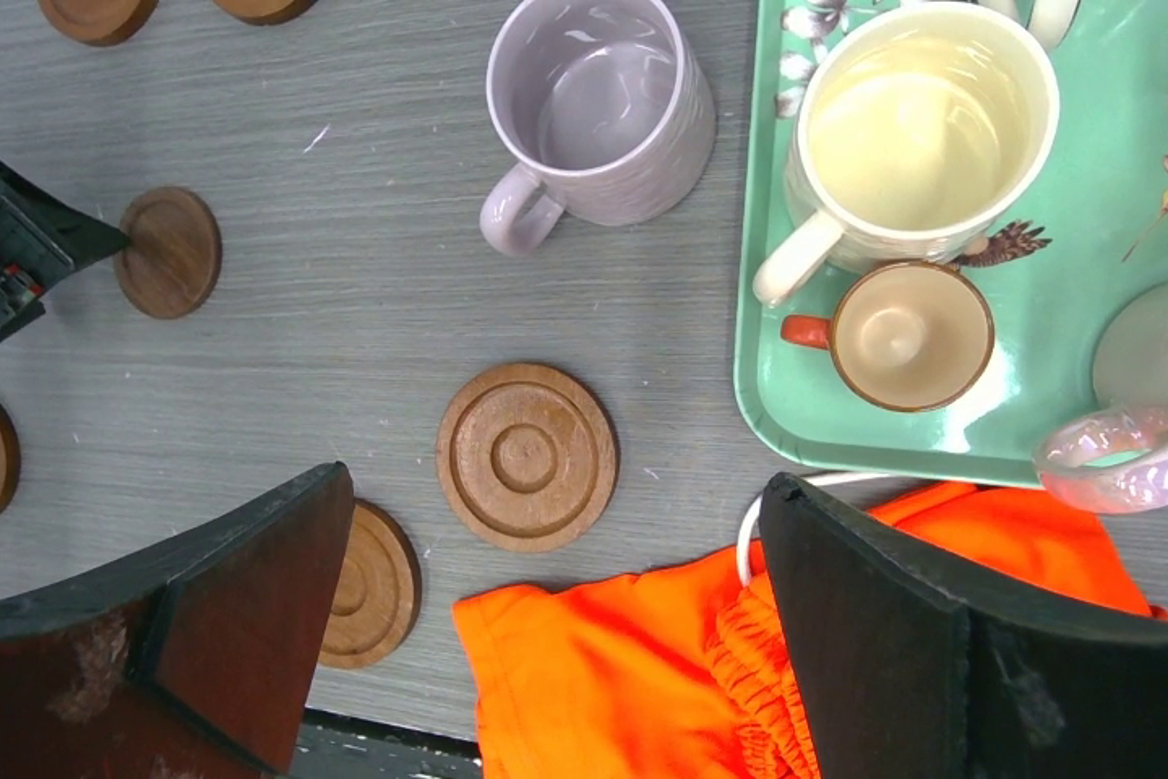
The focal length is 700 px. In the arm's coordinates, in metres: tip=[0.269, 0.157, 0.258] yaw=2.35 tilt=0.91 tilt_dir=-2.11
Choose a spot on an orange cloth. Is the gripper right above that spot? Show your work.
Orange cloth: at (601, 664)
Spot straight below the gripper: (693, 430)
Offset right in the image ≈ -0.049 m
Offset up in the image ≈ -0.129 m
Image right, in the arm's axes = (cos(yaw), sin(yaw)) = (cos(2.35), sin(2.35)) = (-0.703, 0.711)
Image up, in the arm's axes = (-sin(yaw), cos(yaw)) = (-0.711, -0.703)
Move = offset right * image right + offset up * image up = -0.049 * (-0.703, 0.711) + (-0.129) * (-0.711, -0.703) = (0.126, 0.056) m
Goal = tip + move = (0.269, 0.157) + (0.126, 0.056) = (0.395, 0.213) m
Length of the move = sqrt(0.126^2 + 0.056^2) = 0.138 m
Lined up (within 0.02 m)? 0.138 >= 0.02, so no
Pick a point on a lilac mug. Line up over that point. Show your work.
Lilac mug: at (601, 107)
Spot straight below the gripper: (693, 430)
Offset right in the image ≈ -0.050 m
Offset up in the image ≈ 0.179 m
Image right, in the arm's axes = (cos(yaw), sin(yaw)) = (cos(2.35), sin(2.35)) = (-0.703, 0.711)
Image up, in the arm's axes = (-sin(yaw), cos(yaw)) = (-0.711, -0.703)
Move = offset right * image right + offset up * image up = -0.050 * (-0.703, 0.711) + 0.179 * (-0.711, -0.703) = (-0.092, -0.161) m
Goal = tip + move = (0.269, 0.157) + (-0.092, -0.161) = (0.177, -0.004) m
Length of the move = sqrt((-0.092)^2 + (-0.161)^2) = 0.185 m
Lined up before the move (within 0.02 m)? 0.185 >= 0.02, so no
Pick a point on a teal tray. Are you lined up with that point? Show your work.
Teal tray: at (1004, 430)
Spot straight below the gripper: (693, 430)
Offset right in the image ≈ 0.151 m
Offset up in the image ≈ 0.003 m
Image right, in the arm's axes = (cos(yaw), sin(yaw)) = (cos(2.35), sin(2.35)) = (-0.703, 0.711)
Image up, in the arm's axes = (-sin(yaw), cos(yaw)) = (-0.711, -0.703)
Move = offset right * image right + offset up * image up = 0.151 * (-0.703, 0.711) + 0.003 * (-0.711, -0.703) = (-0.108, 0.105) m
Goal = tip + move = (0.269, 0.157) + (-0.108, 0.105) = (0.161, 0.262) m
Length of the move = sqrt((-0.108)^2 + 0.105^2) = 0.151 m
Lined up (within 0.02 m)? 0.151 >= 0.02, so no
